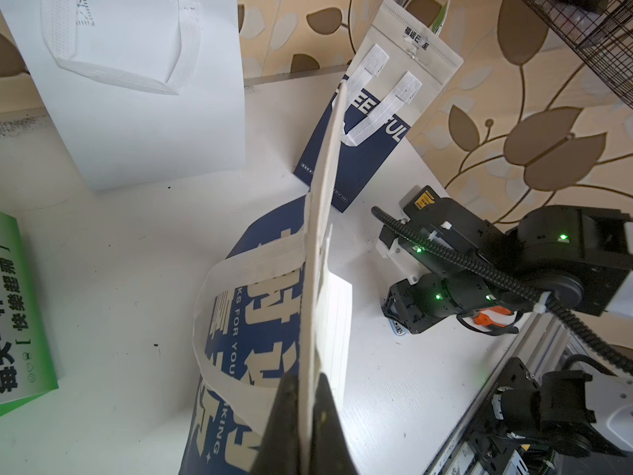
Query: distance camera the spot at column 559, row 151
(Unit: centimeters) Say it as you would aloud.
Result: Fifty-four centimetres.
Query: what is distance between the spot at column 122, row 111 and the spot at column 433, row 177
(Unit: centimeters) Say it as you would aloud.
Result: Sixty-two centimetres.
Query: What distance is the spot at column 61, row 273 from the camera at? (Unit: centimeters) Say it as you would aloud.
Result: Thirty-one centimetres.
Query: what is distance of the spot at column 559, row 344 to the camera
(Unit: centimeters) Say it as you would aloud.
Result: Fifty-nine centimetres.
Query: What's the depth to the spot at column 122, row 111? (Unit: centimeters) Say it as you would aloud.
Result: Thirty-two centimetres.
